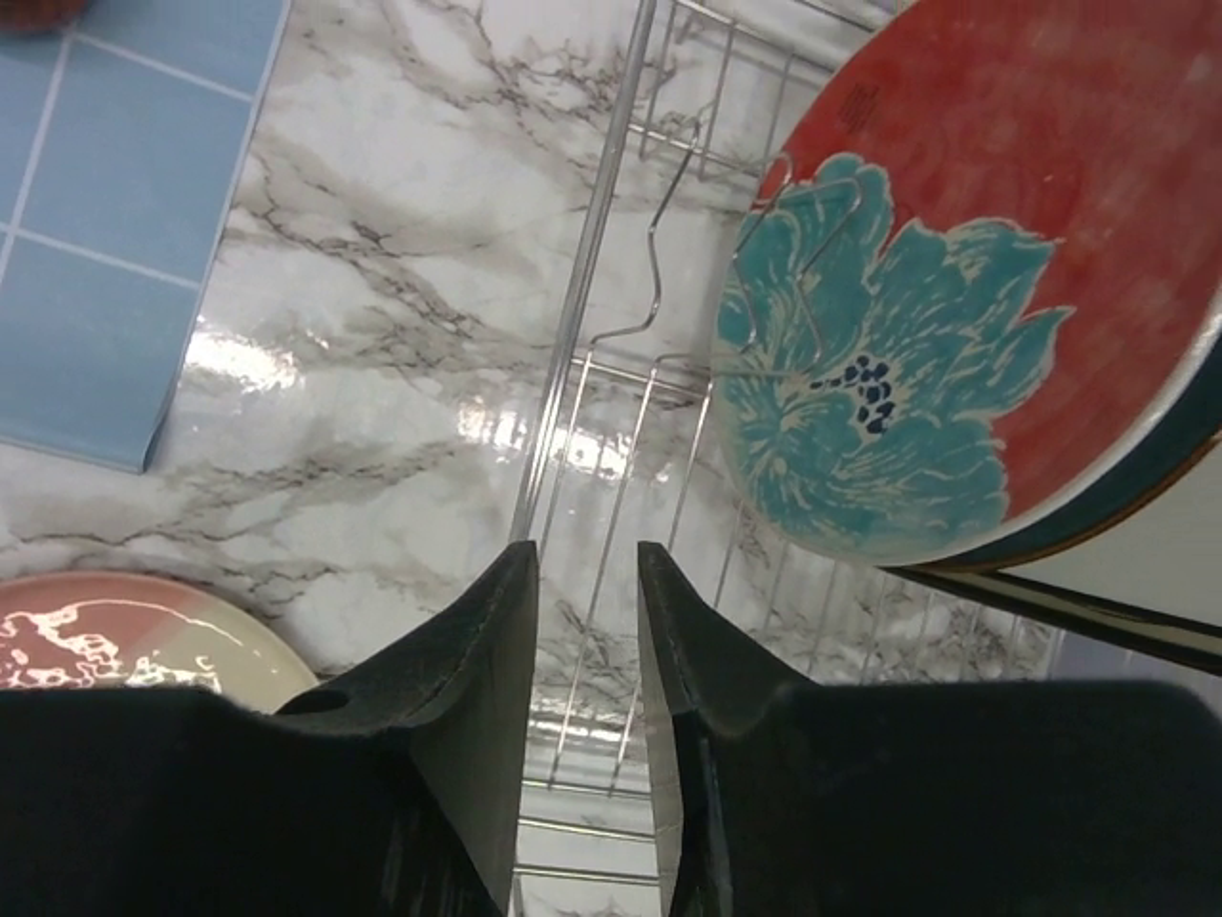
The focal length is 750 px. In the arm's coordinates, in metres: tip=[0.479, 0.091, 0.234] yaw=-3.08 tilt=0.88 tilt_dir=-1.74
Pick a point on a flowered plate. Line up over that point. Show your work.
Flowered plate: at (969, 304)
Spot straight below the gripper: (486, 497)
Gap right in the picture ≈ 0.151 m
Gap up in the picture ≈ 0.069 m
Picture right, in the arm's axes = (cos(yaw), sin(yaw)) = (cos(-3.08), sin(-3.08)) = (-0.998, -0.062)
Picture up, in the arm's axes = (-sin(yaw), cos(yaw)) = (0.062, -0.998)
Move = gap right * picture right + gap up * picture up = 0.151 * (-0.998, -0.062) + 0.069 * (0.062, -0.998) = (-0.146, -0.078) m
New position = tip + move = (0.479, 0.091) + (-0.146, -0.078) = (0.333, 0.013) m
Distance to move = sqrt((-0.146)^2 + (-0.078)^2) = 0.166 m
Lined up to begin with (within 0.02 m)? 0.166 >= 0.02, so no
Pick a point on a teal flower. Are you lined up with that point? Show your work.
Teal flower: at (863, 447)
Spot straight below the gripper: (486, 497)
Gap right in the picture ≈ 0.130 m
Gap up in the picture ≈ 0.021 m
Picture right, in the arm's axes = (cos(yaw), sin(yaw)) = (cos(-3.08), sin(-3.08)) = (-0.998, -0.062)
Picture up, in the arm's axes = (-sin(yaw), cos(yaw)) = (0.062, -0.998)
Move = gap right * picture right + gap up * picture up = 0.130 * (-0.998, -0.062) + 0.021 * (0.062, -0.998) = (-0.128, -0.029) m
New position = tip + move = (0.479, 0.091) + (-0.128, -0.029) = (0.351, 0.062) m
Distance to move = sqrt((-0.128)^2 + (-0.029)^2) = 0.131 m
Lined up (within 0.02 m)? 0.131 >= 0.02, so no
